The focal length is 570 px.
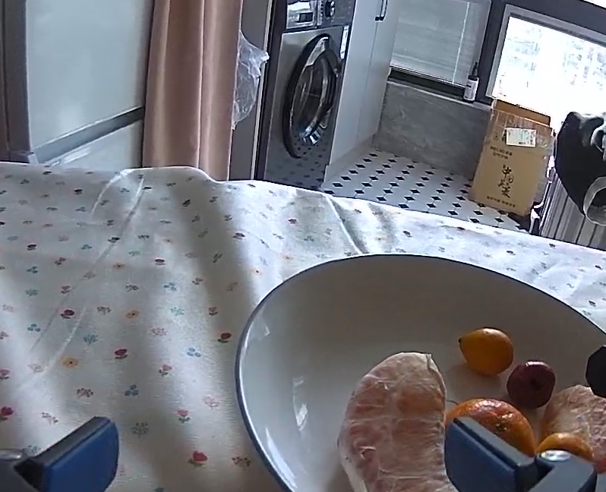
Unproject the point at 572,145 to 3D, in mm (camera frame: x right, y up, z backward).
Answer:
(566, 220, -1085)

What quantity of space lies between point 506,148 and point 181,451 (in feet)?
7.595

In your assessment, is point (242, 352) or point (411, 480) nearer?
point (411, 480)

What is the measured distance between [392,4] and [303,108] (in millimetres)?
935

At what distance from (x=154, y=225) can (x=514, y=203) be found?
220.5 centimetres

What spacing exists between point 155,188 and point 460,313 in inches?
10.21

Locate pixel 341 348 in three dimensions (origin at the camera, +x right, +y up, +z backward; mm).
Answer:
(19, -50, -273)

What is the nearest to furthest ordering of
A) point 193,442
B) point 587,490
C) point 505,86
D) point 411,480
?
1. point 587,490
2. point 411,480
3. point 193,442
4. point 505,86

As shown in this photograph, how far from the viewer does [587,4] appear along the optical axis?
2213 mm

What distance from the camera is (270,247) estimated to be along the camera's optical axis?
0.373 metres

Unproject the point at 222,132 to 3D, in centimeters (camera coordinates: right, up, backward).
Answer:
(-18.8, 26.8, -130.5)

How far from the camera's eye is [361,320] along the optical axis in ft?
0.942

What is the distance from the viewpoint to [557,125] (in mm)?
2524

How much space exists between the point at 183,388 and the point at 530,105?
270.7 cm

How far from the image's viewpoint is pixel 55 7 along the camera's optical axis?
0.804 metres

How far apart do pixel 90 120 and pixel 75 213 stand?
0.673 m

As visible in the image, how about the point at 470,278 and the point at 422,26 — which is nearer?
the point at 470,278

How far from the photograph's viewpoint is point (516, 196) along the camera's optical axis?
7.623 feet

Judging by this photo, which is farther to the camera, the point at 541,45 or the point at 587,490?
the point at 541,45

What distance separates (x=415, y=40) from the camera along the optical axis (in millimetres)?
2672

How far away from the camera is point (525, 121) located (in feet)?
7.349

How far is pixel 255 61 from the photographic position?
1.390 m

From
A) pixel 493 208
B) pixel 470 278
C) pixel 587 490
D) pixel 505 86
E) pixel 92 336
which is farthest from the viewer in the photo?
pixel 505 86
